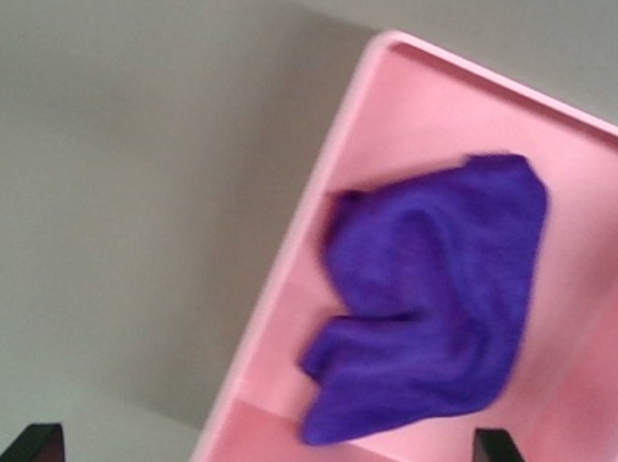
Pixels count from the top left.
(1) how wide the cloth is? Reply in plain English.
Solution: Probably around 13.7 cm.
(2) How much distance lies between the cloth at (433,297) and the pink bin at (606,352), point to point? Reply in plain English.
Solution: It comes to 12.9 cm.
